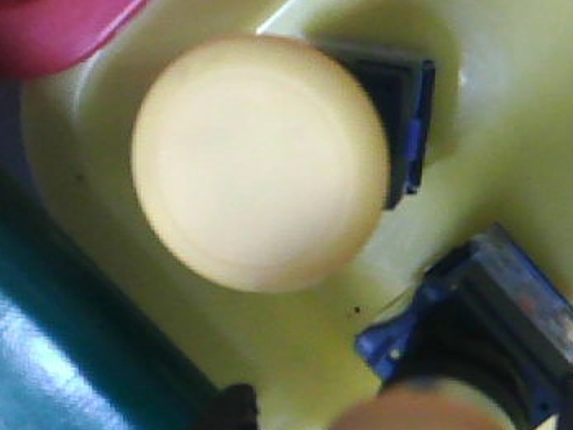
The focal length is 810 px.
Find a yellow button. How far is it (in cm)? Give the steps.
Pixel: (261, 171)
Edges: (132, 163), (388, 163)
Size in pixels = 388 − 132 = 256 px
Actual size ≈ 3.9 cm
Distance from the camera = focal length × actual size / size in pixels = 810 × 3.9 / 256 = 12.3 cm
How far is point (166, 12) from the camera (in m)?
0.17
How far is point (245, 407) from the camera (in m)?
0.10
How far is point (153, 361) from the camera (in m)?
0.15
